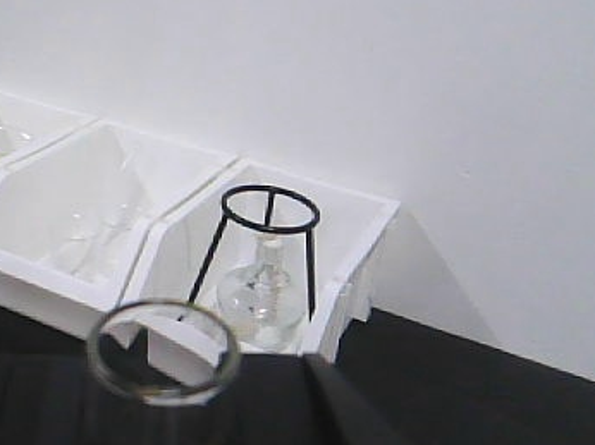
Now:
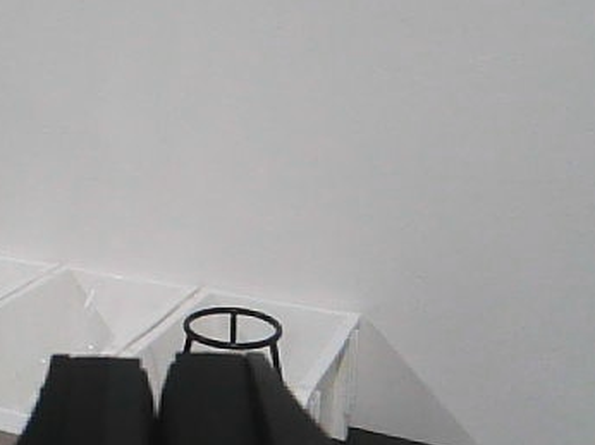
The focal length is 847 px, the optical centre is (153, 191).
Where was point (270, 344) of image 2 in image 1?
[307, 230]
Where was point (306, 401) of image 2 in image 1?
[337, 294]
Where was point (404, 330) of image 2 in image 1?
[444, 223]
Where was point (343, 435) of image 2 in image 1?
[365, 315]
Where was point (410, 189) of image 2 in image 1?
[475, 82]
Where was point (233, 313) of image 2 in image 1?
[271, 192]
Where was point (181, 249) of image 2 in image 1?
[224, 116]
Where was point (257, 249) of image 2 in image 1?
[303, 126]
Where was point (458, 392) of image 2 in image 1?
[487, 289]
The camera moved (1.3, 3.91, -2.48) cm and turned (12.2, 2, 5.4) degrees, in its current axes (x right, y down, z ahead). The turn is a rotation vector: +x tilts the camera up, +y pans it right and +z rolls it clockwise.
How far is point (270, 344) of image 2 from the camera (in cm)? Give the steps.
In image 1: (307, 230)
Lens distortion: small
Corrected for the turn = (307, 230) rotated by (-12.2, -2, -5.4) degrees = (293, 400)
Parallax in y = 400 - 344 = 56 px
Pixels from centre = 400 - 191 = 209 px
Depth = (focal length · move down - pixels from centre · move ahead) / parallax = (847 · 3.91 - 209 · (-2.48)) / 56 = (3311.77 - (-518.32)) / 56 = 3830.09 / 56 = 68.4 cm
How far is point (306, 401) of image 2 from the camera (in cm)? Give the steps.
In image 1: (337, 294)
Lens distortion: small
Corrected for the turn = (337, 294) rotated by (-12.2, -2, -5.4) degrees = (332, 465)
Parallax in y = 465 - 401 = 64 px
Pixels from centre = 465 - 191 = 274 px
Depth = (focal length · move down - pixels from centre · move ahead) / parallax = (847 · 3.91 - 274 · (-2.48)) / 64 = (3311.77 - (-679.52)) / 64 = 3991.29 / 64 = 62.4 cm
